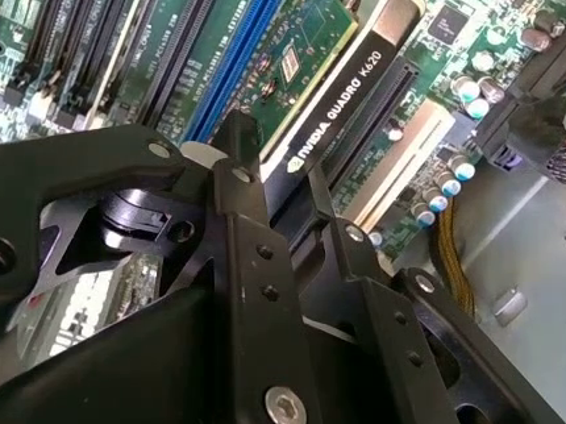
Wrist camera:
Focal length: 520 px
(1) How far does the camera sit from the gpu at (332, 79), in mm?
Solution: about 131mm
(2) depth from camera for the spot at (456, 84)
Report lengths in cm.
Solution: about 20.7cm
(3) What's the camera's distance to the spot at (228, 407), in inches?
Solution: about 2.5in
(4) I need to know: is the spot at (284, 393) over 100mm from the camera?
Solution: nope
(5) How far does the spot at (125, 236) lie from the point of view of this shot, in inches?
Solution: about 4.2in
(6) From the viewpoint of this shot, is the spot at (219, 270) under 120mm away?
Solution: yep
